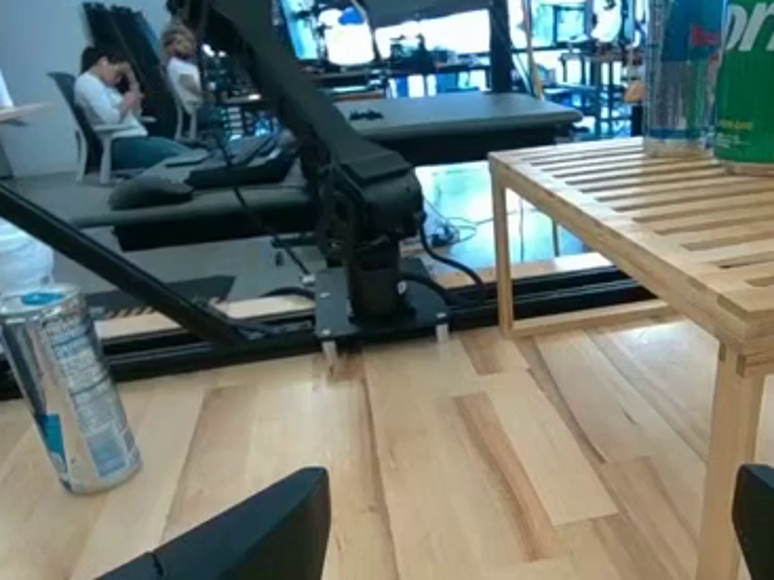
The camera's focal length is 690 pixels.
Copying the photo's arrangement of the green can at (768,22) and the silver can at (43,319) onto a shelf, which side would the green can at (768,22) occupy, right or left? right
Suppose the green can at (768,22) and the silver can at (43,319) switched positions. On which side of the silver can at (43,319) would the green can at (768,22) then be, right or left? left
